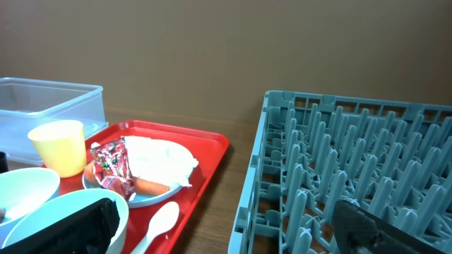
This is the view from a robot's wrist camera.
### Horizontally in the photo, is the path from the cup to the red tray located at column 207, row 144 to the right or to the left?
Right.

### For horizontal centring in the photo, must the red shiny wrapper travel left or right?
Right.

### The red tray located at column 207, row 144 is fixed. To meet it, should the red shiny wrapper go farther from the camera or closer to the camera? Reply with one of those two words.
Farther.

